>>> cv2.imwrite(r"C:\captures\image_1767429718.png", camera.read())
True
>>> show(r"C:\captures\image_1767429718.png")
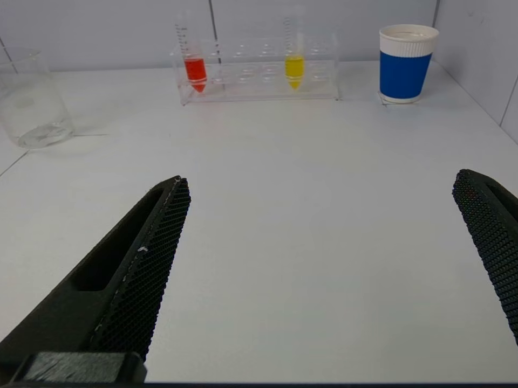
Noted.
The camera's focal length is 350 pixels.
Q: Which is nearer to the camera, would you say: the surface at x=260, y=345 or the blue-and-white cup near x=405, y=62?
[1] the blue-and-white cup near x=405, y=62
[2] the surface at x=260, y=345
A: [2] the surface at x=260, y=345
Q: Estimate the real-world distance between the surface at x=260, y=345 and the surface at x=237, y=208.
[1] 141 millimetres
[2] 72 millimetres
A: [1] 141 millimetres
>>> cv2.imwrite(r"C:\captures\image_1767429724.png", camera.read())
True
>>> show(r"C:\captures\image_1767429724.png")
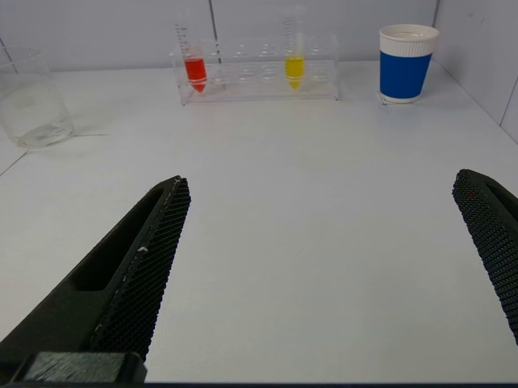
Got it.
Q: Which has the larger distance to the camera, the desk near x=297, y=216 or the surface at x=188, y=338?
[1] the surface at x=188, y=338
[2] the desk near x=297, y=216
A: [2] the desk near x=297, y=216
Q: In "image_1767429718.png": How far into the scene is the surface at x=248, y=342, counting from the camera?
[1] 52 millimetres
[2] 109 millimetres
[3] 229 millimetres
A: [3] 229 millimetres
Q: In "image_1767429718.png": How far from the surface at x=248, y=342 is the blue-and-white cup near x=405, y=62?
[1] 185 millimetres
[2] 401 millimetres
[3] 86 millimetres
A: [2] 401 millimetres
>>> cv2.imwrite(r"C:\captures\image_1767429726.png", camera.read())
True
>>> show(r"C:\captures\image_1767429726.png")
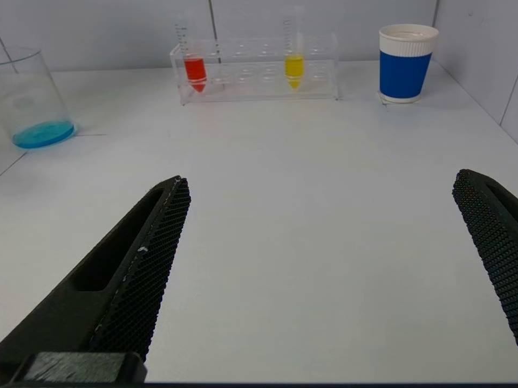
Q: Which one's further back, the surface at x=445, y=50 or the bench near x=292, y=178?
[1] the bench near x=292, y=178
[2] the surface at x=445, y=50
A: [2] the surface at x=445, y=50
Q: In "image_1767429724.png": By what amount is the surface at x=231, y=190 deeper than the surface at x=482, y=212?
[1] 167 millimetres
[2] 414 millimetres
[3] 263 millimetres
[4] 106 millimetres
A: [3] 263 millimetres
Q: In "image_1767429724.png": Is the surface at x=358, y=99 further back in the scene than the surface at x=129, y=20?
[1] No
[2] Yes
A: [1] No
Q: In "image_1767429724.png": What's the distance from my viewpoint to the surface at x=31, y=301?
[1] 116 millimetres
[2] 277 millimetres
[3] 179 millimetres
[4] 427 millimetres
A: [2] 277 millimetres
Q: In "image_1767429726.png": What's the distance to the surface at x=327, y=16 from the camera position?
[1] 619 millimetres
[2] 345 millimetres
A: [1] 619 millimetres
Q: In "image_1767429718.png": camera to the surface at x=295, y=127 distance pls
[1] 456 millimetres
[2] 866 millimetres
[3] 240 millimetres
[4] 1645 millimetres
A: [1] 456 millimetres
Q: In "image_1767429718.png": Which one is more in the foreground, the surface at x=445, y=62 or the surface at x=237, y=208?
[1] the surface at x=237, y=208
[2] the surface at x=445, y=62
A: [1] the surface at x=237, y=208
